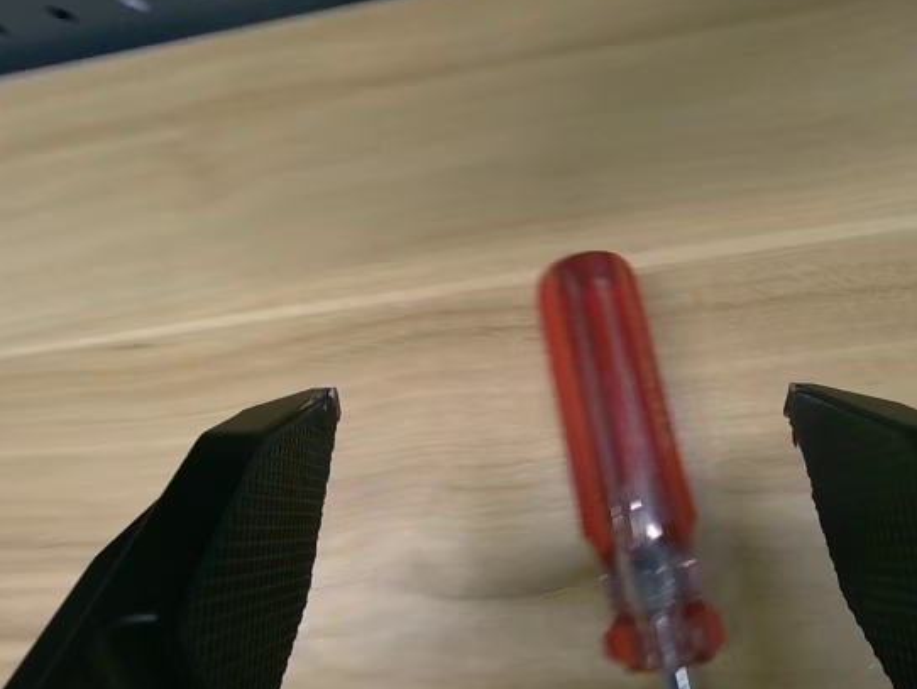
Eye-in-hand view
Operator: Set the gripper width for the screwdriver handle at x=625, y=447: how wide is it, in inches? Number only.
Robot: 0.9
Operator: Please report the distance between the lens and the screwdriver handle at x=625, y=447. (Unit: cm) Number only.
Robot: 14.1
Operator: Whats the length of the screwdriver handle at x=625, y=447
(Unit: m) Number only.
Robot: 0.089
